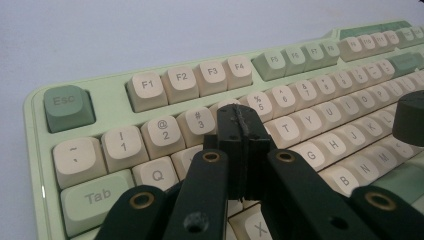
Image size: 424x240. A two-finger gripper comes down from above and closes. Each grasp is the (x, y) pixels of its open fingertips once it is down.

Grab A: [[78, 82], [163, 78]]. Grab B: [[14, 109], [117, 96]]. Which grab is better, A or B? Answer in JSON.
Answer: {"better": "B", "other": "slips"}

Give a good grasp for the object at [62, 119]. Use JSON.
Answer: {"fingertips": [[17, 130], [112, 90]]}

